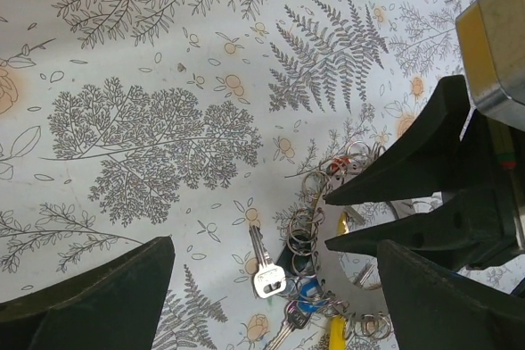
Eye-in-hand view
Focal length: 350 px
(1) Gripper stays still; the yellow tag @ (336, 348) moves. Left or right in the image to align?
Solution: left
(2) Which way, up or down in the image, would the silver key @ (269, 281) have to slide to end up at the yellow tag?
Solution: down
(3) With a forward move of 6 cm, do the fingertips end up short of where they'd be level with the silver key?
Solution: no
